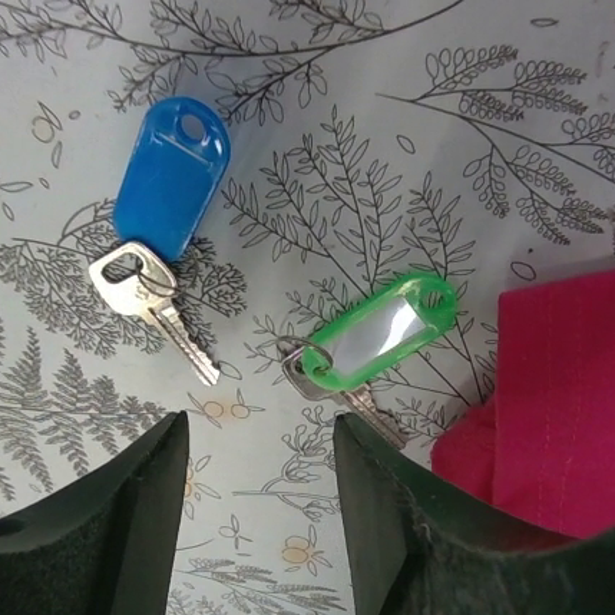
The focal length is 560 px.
- the red cloth located at column 595, row 436 to the blue key located at column 181, row 154 straight line: 127mm.
- breadth of the blue key located at column 181, row 154: 21mm.
- range to the blue key located at column 181, row 154: 134mm.
